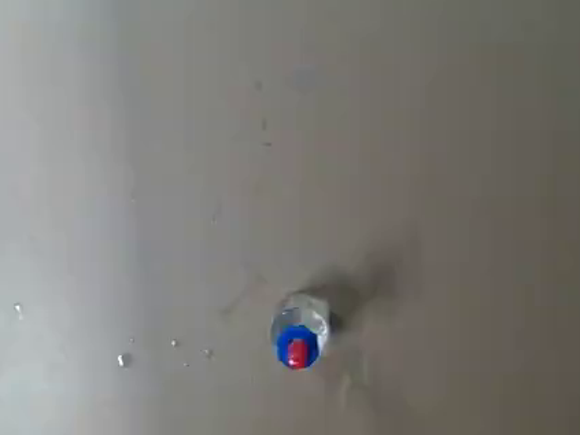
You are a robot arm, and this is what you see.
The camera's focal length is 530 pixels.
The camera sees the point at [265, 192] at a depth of 519 millimetres.
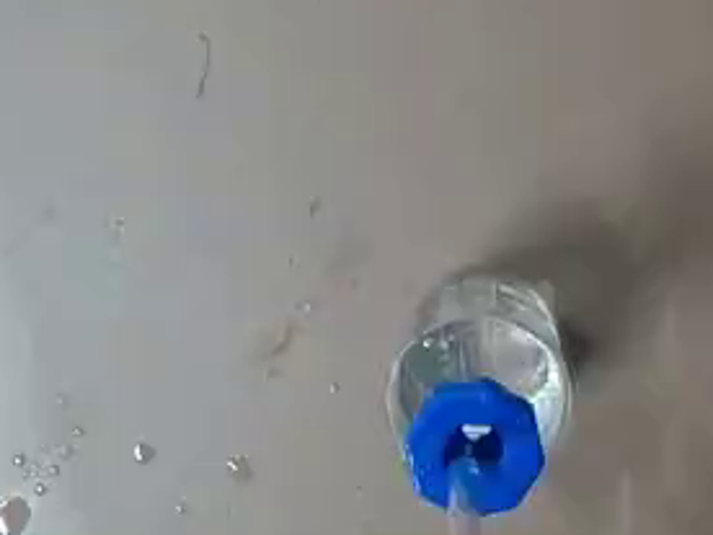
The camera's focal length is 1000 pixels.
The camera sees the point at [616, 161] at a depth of 337 millimetres.
